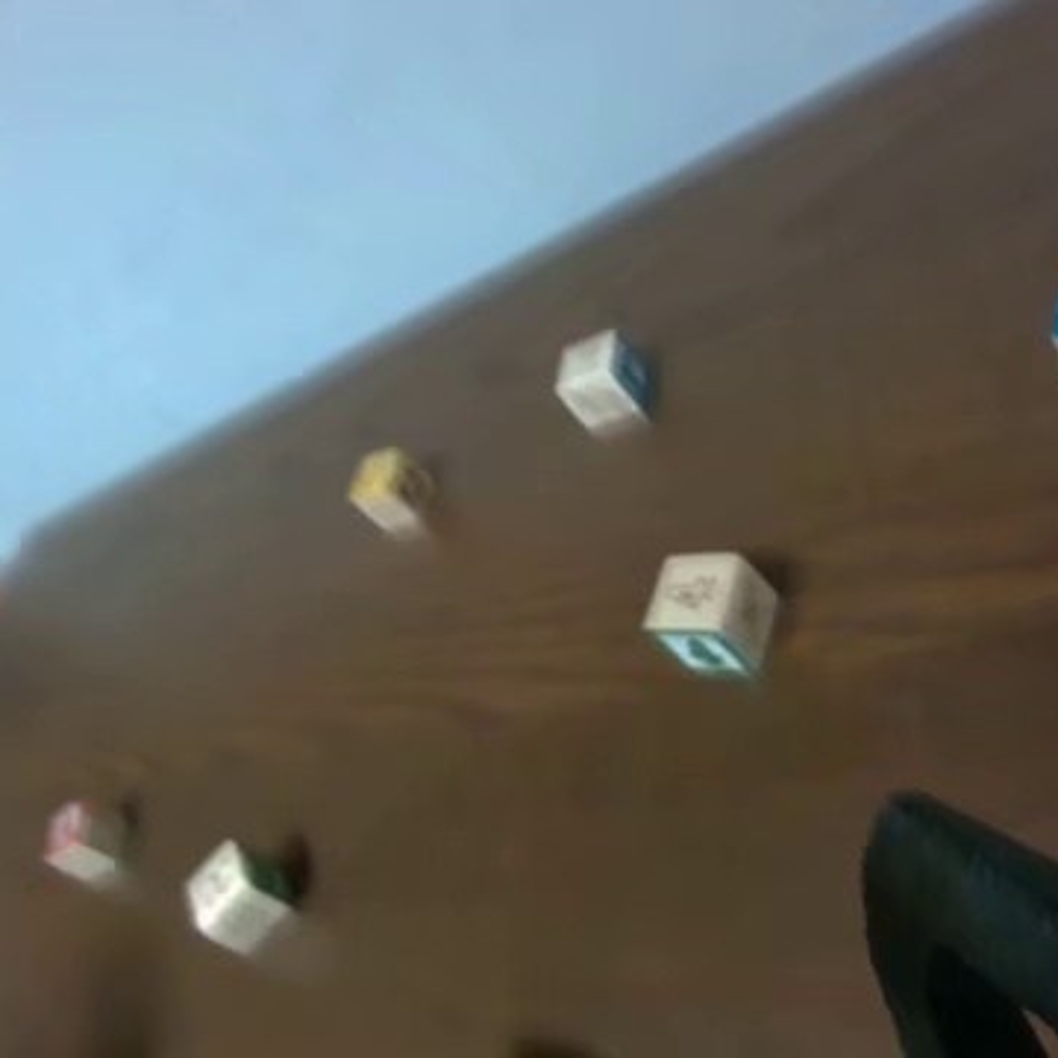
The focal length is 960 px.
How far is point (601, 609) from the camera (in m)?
0.390
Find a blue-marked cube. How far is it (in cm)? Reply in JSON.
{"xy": [603, 383], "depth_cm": 43.9}
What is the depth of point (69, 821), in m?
0.537
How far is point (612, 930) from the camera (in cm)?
30.1
